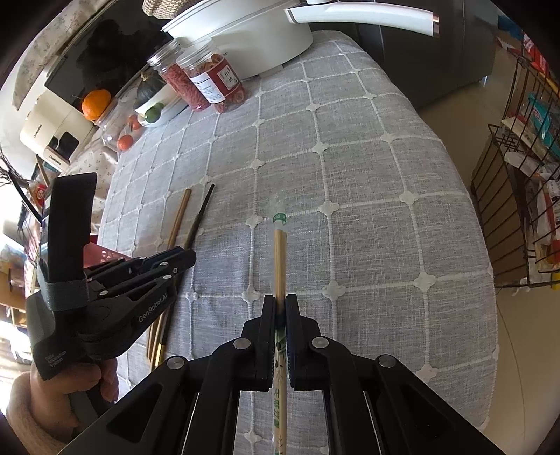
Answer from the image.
distance pixel [363, 175] and the paper-wrapped disposable bamboo chopsticks at [280, 252]
In mm, please.
Straight line: 110 millimetres.

For this image, determine the depth of the paper-wrapped disposable bamboo chopsticks at [280, 252]. In mm, please.
Looks like 128 millimetres.

What's the distance from my viewpoint to pixel [377, 223]? In mm, please.
It's about 161 millimetres away.

Estimate the camera's range to pixel [172, 369]. In mm, please.
It's 61 millimetres away.

Judge whether pixel [363, 175] lies more than 430 millimetres away from the camera. Write 1 for yes and 0 for no.
0

